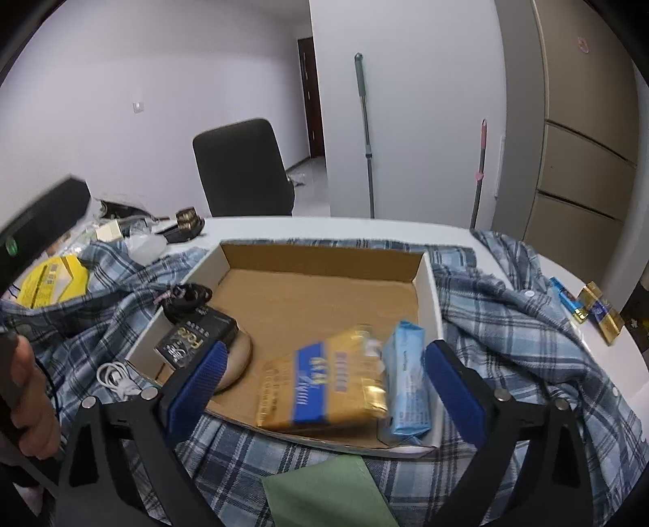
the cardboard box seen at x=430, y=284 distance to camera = 20 centimetres
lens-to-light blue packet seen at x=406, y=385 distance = 13 centimetres
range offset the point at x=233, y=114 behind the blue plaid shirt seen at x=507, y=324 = 188 centimetres
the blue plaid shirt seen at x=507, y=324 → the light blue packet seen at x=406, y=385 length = 12 centimetres
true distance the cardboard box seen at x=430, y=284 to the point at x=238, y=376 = 18 centimetres
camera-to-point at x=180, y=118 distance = 150 centimetres
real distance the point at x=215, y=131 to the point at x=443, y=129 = 103 centimetres
